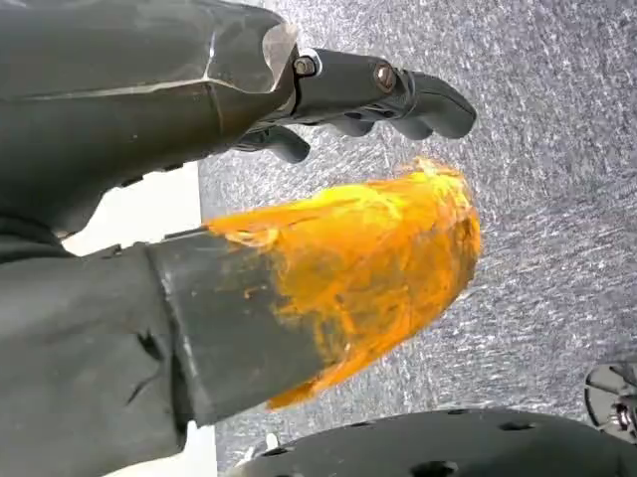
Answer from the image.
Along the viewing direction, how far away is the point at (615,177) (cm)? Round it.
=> 48 centimetres
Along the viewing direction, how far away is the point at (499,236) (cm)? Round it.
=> 60 centimetres
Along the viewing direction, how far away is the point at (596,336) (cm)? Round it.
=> 49 centimetres
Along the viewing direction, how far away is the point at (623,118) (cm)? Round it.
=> 47 centimetres
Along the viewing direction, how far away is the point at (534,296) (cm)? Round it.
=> 55 centimetres
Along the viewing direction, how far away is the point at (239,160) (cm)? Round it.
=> 118 centimetres
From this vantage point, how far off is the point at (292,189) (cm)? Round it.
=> 99 centimetres
